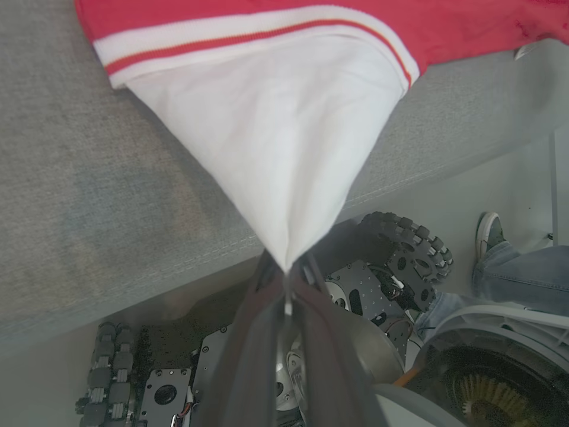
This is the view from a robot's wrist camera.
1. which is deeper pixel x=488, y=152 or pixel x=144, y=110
Pixel x=488, y=152.
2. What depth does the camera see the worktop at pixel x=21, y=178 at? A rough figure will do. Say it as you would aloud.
One hundred eleven millimetres.
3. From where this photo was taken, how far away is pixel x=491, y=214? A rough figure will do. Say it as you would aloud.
Nine hundred thirty-nine millimetres.
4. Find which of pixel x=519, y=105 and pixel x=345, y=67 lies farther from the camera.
Pixel x=519, y=105.
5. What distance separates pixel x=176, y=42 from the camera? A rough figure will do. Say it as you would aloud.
One hundred fifteen millimetres.
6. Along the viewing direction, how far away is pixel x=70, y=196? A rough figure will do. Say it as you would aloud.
One hundred twenty-two millimetres.
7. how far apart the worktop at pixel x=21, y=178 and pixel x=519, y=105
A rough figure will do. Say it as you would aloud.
Four hundred six millimetres.
